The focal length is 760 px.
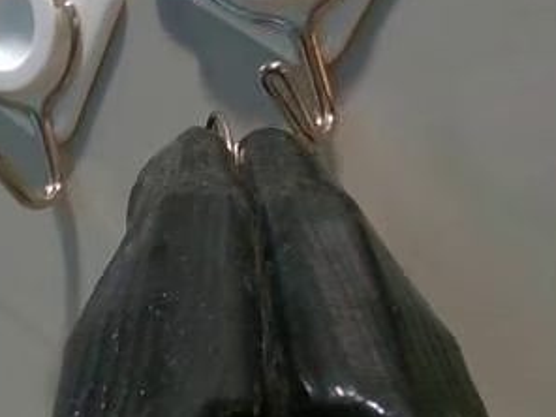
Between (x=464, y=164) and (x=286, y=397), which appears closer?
(x=286, y=397)

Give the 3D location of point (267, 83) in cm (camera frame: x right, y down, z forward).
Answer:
(-0.2, -2.1, 12.7)

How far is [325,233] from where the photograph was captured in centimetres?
7.3

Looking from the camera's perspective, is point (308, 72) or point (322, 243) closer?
point (322, 243)

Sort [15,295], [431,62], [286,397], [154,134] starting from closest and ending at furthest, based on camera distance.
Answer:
[286,397]
[431,62]
[154,134]
[15,295]

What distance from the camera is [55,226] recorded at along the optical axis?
15.7 centimetres

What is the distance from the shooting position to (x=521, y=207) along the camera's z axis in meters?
0.117

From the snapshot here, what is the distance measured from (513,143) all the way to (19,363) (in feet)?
0.383

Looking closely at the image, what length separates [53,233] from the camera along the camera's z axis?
0.158 m

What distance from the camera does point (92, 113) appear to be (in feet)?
0.480

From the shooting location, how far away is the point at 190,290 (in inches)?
2.56

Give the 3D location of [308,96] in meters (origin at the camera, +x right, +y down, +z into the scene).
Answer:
(0.005, -0.018, 0.126)

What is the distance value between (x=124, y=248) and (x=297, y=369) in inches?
0.83

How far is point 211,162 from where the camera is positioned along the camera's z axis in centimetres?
8.5

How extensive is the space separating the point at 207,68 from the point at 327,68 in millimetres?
22

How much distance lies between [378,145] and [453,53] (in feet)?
0.060

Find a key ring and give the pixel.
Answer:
(220, 128)

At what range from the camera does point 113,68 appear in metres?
0.141
